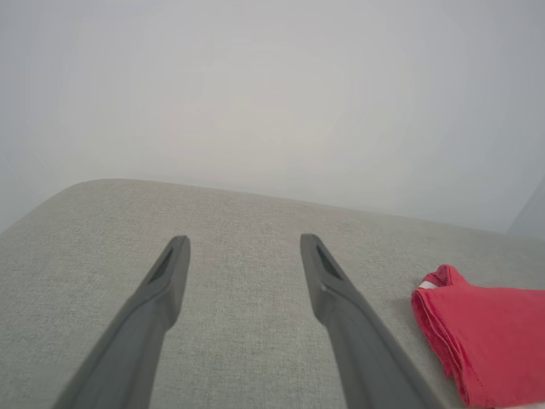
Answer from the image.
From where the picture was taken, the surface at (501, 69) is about 0.570 m away.
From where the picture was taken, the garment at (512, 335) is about 0.240 m away.
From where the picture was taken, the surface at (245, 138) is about 0.603 m away.
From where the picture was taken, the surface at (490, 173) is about 0.686 m away.
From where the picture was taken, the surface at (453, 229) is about 0.456 m away.
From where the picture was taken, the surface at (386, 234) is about 0.406 m away.
